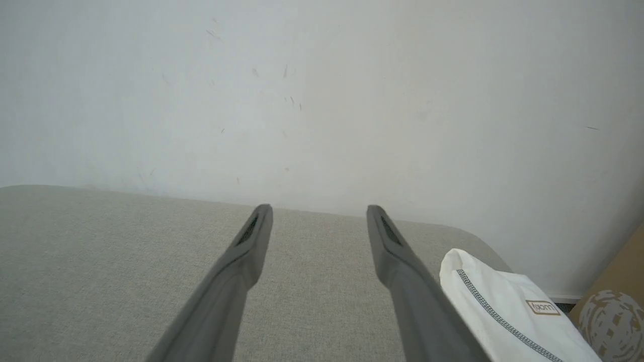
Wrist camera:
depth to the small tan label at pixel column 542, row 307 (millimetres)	292
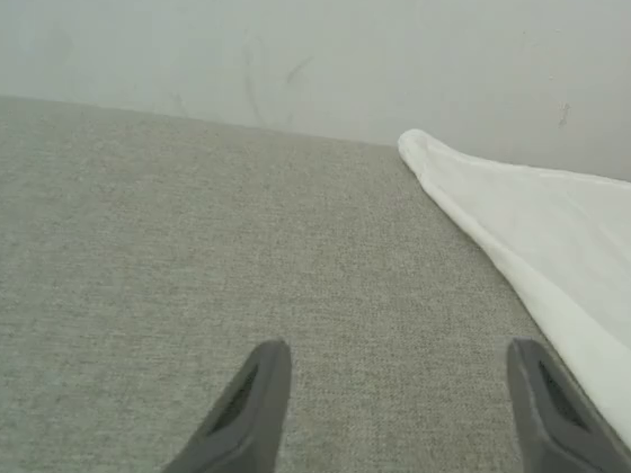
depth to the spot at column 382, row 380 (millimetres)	158
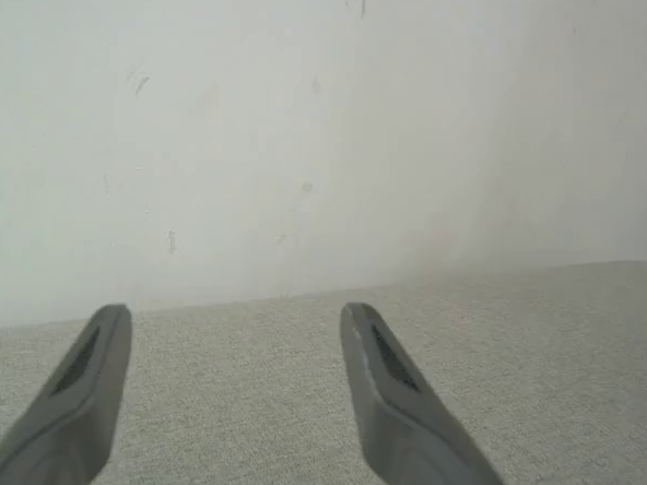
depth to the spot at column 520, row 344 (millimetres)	330
